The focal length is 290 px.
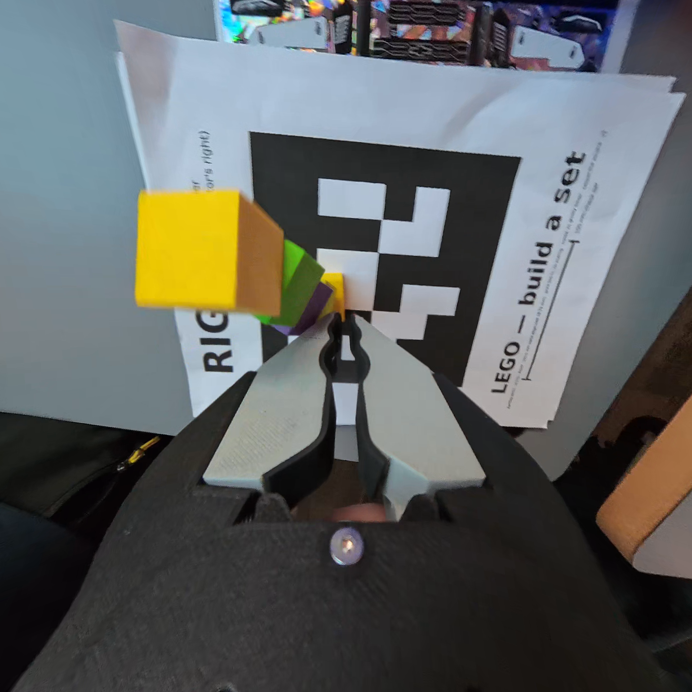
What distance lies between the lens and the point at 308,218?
0.17m

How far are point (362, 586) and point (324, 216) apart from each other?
0.17 meters

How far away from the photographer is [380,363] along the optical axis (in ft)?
0.33

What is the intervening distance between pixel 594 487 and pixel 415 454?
2.638ft

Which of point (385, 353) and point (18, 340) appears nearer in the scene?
point (385, 353)

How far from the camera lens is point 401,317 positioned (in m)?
0.20

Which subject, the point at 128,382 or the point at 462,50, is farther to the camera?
the point at 128,382

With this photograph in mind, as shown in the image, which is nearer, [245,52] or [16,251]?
[245,52]

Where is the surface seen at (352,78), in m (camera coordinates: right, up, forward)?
(0.003, 0.135, 0.147)

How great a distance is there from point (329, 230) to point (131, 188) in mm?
113

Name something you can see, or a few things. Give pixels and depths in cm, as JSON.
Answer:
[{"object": "grey tabletop", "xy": [56, 187], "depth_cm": 16.1}, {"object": "black-and-white square marker", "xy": [385, 254], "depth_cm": 18.3}]

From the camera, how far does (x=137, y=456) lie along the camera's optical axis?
234 millimetres

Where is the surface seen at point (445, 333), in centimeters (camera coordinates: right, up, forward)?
(7.1, 0.9, 20.6)

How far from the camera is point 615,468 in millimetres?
638

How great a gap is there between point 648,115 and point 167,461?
272mm

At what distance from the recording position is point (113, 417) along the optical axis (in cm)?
22.0

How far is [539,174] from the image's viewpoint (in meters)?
0.17

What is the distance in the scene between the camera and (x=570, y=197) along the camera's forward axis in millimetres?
175
